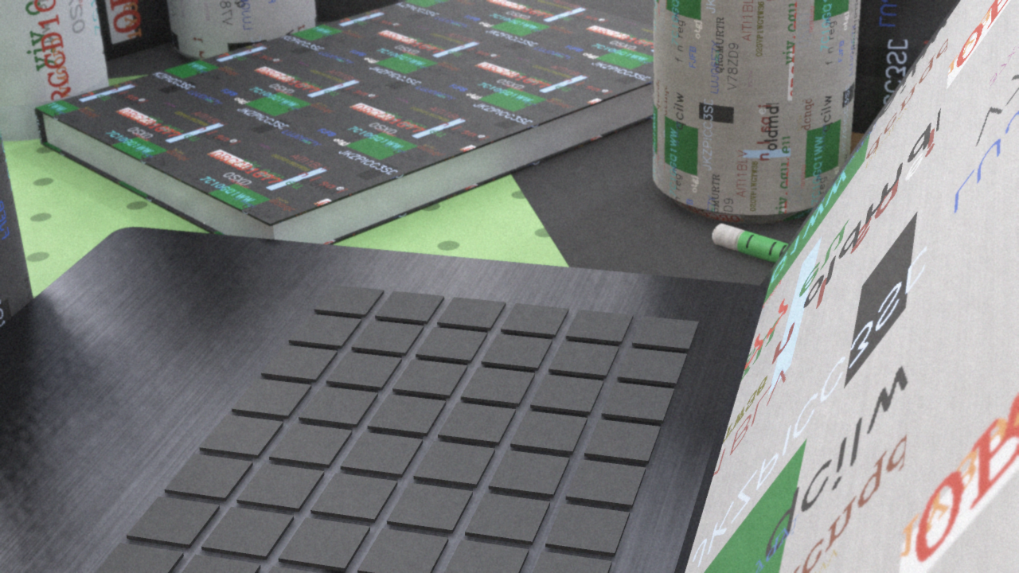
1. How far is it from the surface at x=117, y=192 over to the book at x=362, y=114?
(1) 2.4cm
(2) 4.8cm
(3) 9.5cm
(3) 9.5cm
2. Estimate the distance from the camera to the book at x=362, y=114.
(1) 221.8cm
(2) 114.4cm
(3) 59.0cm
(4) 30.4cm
(3) 59.0cm
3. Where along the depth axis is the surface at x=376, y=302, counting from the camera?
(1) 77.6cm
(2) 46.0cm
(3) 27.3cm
(2) 46.0cm
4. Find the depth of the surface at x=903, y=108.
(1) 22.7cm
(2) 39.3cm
(2) 39.3cm
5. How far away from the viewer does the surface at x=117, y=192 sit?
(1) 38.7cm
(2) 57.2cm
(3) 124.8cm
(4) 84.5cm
(2) 57.2cm
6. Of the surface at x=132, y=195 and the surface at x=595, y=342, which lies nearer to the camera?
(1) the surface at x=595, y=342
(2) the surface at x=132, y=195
(1) the surface at x=595, y=342
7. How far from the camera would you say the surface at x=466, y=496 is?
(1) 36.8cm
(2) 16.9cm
(1) 36.8cm
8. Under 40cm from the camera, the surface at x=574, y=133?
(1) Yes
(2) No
(2) No
